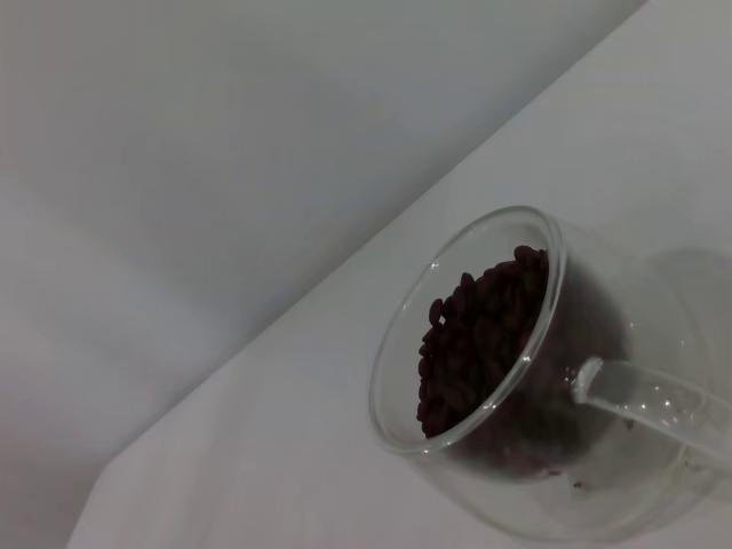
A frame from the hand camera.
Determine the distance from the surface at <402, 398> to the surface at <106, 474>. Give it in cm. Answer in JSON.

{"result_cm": 76.3}

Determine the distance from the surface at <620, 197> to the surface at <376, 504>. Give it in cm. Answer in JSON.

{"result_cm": 19.0}

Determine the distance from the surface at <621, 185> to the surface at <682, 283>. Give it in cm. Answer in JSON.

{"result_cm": 7.8}

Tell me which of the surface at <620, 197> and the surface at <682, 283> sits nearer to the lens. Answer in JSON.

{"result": "surface at <682, 283>"}

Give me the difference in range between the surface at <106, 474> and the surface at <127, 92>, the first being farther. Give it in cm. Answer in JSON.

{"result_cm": 38.8}

